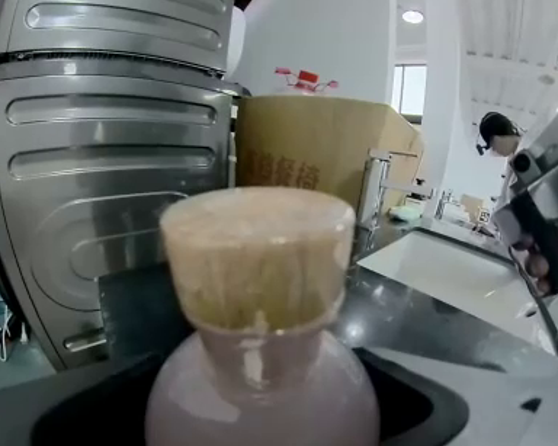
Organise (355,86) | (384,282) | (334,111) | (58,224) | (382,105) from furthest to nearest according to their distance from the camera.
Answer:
(355,86), (334,111), (382,105), (58,224), (384,282)

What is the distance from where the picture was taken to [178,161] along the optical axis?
0.449 m

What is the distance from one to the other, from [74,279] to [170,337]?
0.405 metres

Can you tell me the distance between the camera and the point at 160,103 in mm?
386

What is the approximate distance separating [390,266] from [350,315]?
0.550 feet

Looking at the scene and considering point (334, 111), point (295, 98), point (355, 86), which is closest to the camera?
point (334, 111)

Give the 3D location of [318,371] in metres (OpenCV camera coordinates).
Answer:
(0.015, 0.053, 0.068)

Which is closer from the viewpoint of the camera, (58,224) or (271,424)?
(271,424)

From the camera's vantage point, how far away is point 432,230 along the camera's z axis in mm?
576

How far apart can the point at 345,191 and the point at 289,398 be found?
0.552 meters

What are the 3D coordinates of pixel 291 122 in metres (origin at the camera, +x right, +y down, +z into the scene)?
(0.039, -0.300, 0.636)

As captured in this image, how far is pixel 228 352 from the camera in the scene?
57mm

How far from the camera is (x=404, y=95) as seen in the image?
5649 mm

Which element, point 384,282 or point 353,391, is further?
point 384,282

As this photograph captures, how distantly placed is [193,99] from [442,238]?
0.719m

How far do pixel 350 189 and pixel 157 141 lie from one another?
18.19 inches

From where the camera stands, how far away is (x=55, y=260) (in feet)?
0.990

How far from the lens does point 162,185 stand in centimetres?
43.7

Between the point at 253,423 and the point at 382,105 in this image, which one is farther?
the point at 382,105

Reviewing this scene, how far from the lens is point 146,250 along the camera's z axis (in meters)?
0.442

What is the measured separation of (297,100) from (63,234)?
2.179 ft

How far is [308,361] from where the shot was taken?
0.064 metres

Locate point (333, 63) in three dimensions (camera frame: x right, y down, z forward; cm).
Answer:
(31.1, -89.1, 109.2)
